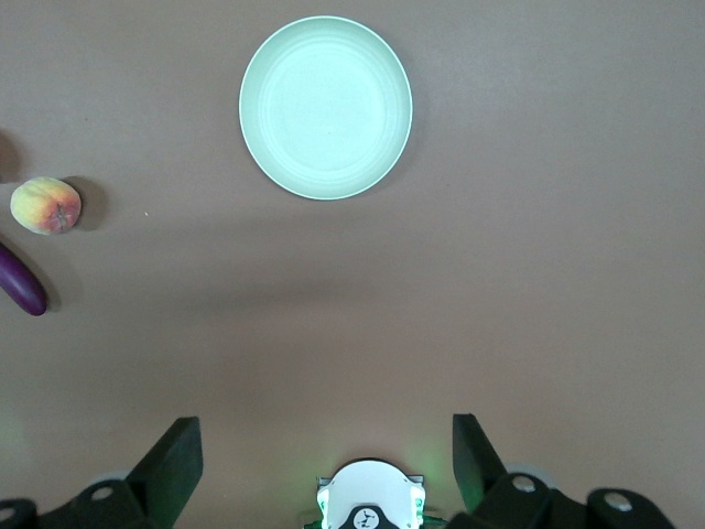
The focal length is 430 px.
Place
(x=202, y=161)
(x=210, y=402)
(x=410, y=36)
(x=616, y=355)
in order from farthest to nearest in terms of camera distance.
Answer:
(x=210, y=402), (x=616, y=355), (x=202, y=161), (x=410, y=36)

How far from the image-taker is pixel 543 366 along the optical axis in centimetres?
66.8

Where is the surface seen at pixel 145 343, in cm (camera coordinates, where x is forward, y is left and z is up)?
(68.9, 34.0, -12.5)

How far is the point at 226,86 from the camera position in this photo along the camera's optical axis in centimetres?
56.7

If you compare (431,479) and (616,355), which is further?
(431,479)

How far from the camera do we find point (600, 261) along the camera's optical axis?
2.016 ft

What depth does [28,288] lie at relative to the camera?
64.5cm

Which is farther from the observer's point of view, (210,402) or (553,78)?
(210,402)

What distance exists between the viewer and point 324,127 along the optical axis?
1.883ft

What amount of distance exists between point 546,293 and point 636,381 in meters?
0.217

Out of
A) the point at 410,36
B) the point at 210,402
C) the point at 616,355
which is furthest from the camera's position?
the point at 210,402

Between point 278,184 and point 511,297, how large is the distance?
38.1 centimetres

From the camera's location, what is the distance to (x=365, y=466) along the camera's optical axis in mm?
716

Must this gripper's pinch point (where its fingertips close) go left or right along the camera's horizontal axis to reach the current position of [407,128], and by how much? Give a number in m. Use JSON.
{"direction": "right", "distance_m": 0.079}

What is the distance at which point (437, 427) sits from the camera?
71.0cm

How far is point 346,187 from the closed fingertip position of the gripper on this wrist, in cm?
45.5

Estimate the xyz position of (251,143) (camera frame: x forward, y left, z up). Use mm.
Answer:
(567, 138, 163)

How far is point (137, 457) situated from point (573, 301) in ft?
2.573

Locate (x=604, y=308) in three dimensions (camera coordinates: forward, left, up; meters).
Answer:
(0.635, -0.373, -0.063)

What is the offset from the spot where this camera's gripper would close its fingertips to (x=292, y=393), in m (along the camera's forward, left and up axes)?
(0.539, 0.093, -0.151)

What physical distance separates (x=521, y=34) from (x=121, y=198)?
1.941ft

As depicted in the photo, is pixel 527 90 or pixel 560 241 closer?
pixel 527 90

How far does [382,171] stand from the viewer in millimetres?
576

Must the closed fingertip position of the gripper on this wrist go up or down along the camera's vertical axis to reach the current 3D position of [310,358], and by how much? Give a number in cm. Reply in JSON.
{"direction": "down", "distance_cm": 8.8}

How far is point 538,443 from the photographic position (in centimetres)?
71.0

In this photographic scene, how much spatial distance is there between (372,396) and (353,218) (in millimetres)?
295

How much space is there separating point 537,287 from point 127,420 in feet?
2.345
